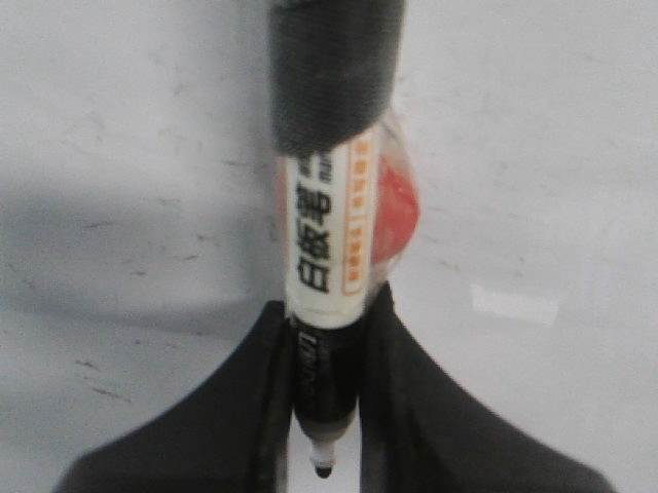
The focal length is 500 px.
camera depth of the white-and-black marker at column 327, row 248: 9 cm.
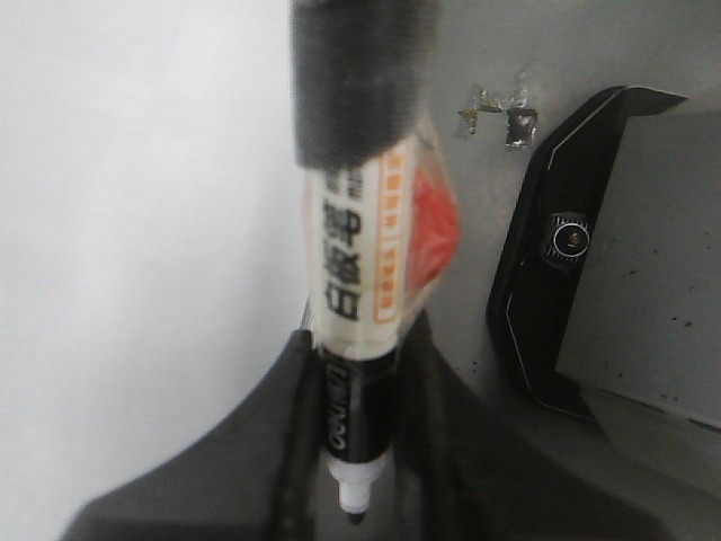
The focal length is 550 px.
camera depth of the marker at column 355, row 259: 9 cm.
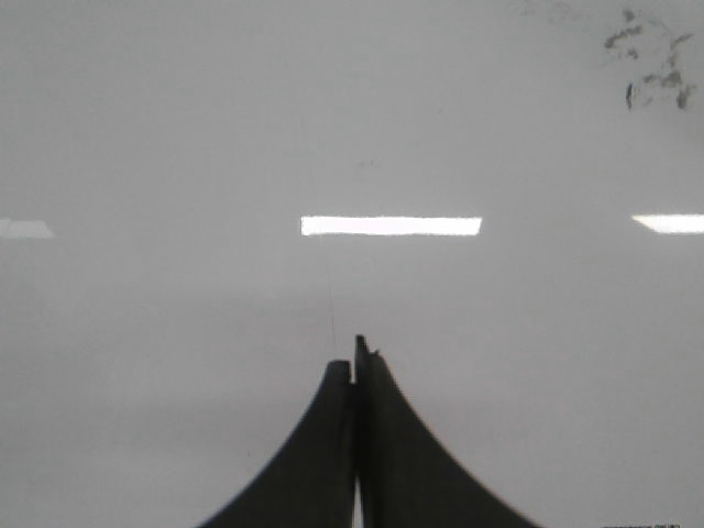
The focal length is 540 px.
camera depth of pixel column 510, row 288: 31 cm.
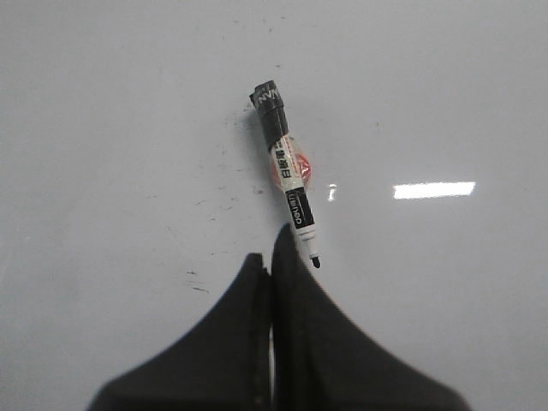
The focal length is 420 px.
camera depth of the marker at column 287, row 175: 30 cm.
